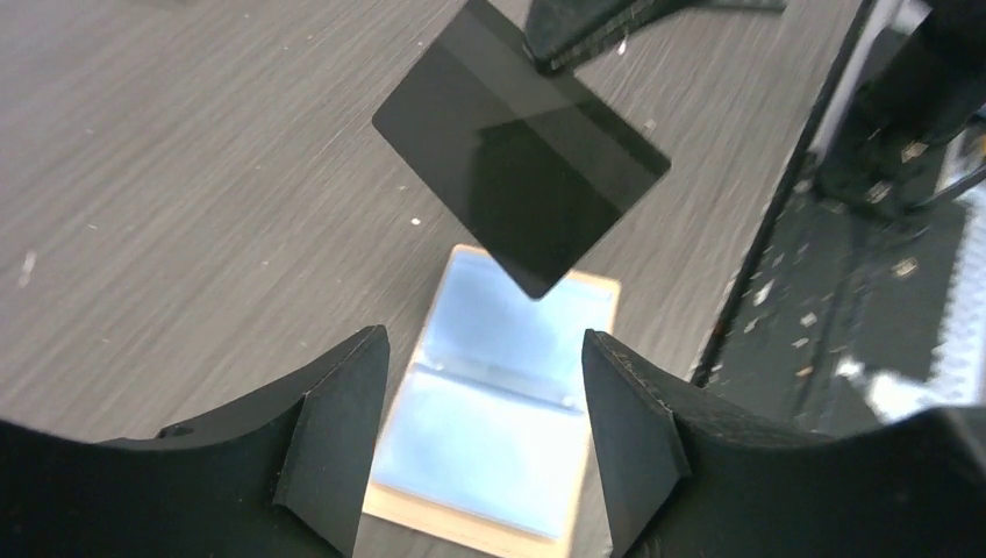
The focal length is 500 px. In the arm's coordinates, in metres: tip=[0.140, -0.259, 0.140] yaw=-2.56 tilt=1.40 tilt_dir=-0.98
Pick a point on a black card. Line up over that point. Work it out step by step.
Black card: at (538, 167)
Spot straight below the gripper: (492, 439)
Error right in the picture ~ 0.017 m
Error up in the picture ~ 0.039 m
Picture right, in the arm's axes = (cos(yaw), sin(yaw)) = (cos(-2.56), sin(-2.56)) = (-0.836, -0.549)
Picture up, in the arm's axes = (-sin(yaw), cos(yaw)) = (0.549, -0.836)
Move = error right * picture right + error up * picture up = 0.017 * (-0.836, -0.549) + 0.039 * (0.549, -0.836) = (0.007, -0.042) m
Target = tip + move = (0.140, -0.259) + (0.007, -0.042) = (0.147, -0.301) m
Length of the move = sqrt(0.007**2 + (-0.042)**2) = 0.043 m
Lined up before the move (within 0.02 m)? 0.043 >= 0.02, so no
